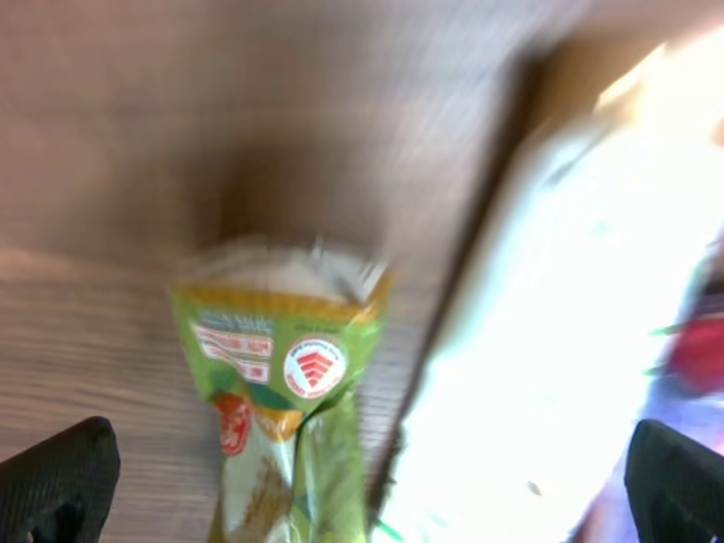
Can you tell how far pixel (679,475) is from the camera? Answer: 76 millimeters
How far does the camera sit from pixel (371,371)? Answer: 178 millimeters
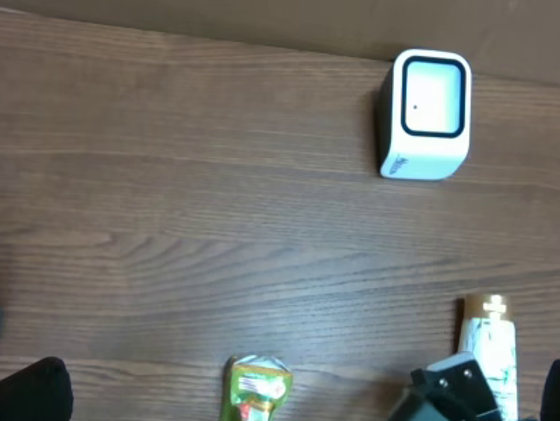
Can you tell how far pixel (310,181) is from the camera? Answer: 517 millimeters
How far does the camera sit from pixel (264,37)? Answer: 571 millimeters
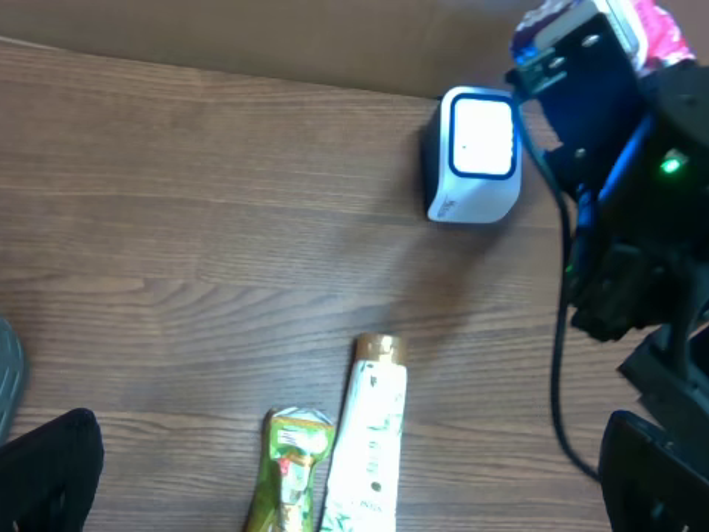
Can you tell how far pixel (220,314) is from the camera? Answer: 464 millimeters
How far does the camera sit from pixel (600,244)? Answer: 236 millimeters
